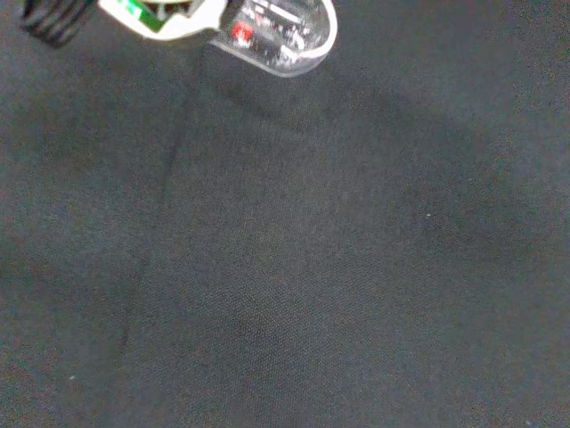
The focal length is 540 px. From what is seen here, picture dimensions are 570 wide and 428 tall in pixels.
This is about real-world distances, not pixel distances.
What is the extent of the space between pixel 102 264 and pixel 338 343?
78mm

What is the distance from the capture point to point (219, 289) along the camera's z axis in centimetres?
17.2

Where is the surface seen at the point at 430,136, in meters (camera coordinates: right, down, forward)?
(0.056, -0.031, 0.214)

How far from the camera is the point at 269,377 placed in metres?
0.166

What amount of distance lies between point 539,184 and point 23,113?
191 mm

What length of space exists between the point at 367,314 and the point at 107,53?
128mm

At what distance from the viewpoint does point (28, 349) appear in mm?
153

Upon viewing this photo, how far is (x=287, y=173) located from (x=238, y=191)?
19mm

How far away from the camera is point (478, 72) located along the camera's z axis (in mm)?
233

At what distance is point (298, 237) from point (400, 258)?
0.122 ft

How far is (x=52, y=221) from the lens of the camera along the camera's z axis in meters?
0.167

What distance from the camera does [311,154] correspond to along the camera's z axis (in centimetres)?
19.8

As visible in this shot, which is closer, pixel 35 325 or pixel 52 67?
pixel 35 325

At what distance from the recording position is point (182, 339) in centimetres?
16.4

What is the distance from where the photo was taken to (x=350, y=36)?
0.733ft

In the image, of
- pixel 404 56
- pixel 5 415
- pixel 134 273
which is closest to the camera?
pixel 5 415

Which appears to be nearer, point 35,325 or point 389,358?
point 35,325

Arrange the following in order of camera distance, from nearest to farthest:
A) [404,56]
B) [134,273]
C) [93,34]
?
[134,273] < [93,34] < [404,56]

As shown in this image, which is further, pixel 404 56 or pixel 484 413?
pixel 404 56

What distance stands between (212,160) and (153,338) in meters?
0.063

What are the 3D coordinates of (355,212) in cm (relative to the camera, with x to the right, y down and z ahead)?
(2.4, -0.1, 19.4)

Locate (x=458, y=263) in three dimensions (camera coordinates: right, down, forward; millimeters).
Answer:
(61, 17, 196)

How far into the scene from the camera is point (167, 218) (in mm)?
176
